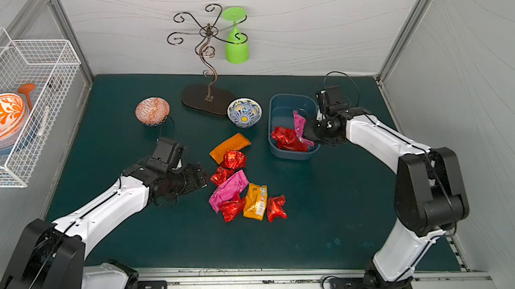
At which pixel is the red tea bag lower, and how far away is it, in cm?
(232, 208), 86.7 cm
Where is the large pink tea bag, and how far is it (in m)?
(236, 184), 0.907 m
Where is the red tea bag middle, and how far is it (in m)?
(221, 173), 0.941 m
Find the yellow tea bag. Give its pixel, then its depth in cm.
(256, 200), 87.9 cm
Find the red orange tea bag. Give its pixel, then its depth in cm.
(233, 158), 96.8 cm
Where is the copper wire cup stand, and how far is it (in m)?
(208, 100), 1.148 m
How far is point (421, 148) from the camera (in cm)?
53.8
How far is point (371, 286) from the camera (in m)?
0.668
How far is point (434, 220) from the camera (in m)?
0.491
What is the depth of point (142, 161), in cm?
69.5
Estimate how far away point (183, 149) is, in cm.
72.2
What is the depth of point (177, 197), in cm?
78.5
